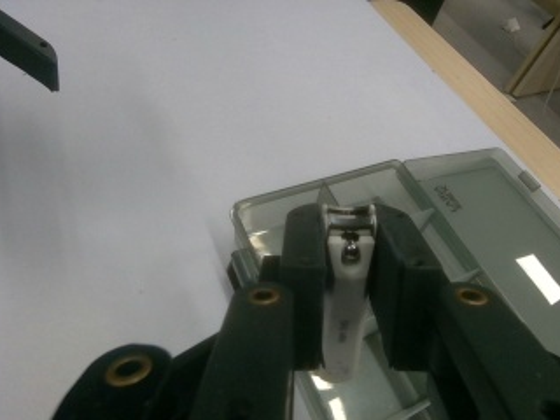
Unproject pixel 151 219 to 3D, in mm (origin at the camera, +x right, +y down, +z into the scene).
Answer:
(-88, 7, 271)

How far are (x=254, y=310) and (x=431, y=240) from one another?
0.752 ft

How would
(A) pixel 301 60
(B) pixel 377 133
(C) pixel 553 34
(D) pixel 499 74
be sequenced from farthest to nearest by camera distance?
(D) pixel 499 74 > (C) pixel 553 34 > (A) pixel 301 60 > (B) pixel 377 133

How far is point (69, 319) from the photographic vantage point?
22.7cm

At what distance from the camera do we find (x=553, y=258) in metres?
0.286

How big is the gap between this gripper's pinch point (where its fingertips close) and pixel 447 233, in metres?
0.170

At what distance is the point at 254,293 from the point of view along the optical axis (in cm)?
7.1

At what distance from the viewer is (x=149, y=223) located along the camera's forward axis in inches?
10.58

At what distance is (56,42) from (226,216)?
249 mm

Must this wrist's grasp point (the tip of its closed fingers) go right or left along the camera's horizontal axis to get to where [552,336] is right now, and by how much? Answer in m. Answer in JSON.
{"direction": "right", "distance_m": 0.170}

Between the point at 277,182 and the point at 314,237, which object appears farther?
the point at 277,182

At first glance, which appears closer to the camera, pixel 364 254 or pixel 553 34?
pixel 364 254

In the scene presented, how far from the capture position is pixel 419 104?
38.6cm

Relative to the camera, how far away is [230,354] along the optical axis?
56 mm

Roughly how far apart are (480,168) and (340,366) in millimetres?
288

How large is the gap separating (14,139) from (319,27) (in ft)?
1.081

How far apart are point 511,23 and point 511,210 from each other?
211.4 cm

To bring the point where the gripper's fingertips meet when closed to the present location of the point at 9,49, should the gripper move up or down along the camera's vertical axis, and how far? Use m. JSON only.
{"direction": "up", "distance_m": 0.088}

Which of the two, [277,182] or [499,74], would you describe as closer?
[277,182]

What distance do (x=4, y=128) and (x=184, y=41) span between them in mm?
183

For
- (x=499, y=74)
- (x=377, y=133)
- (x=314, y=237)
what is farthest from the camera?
(x=499, y=74)

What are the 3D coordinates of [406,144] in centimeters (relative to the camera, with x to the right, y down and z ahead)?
(11.9, -6.1, 34.9)

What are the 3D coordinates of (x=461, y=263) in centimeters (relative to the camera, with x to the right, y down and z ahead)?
(12.1, 3.6, 24.6)

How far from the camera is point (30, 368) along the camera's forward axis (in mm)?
210

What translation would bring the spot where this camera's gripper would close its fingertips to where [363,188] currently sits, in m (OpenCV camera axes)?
(0.043, -0.022, 0.162)

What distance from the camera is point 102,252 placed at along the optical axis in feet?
0.828

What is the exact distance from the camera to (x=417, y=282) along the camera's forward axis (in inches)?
2.80
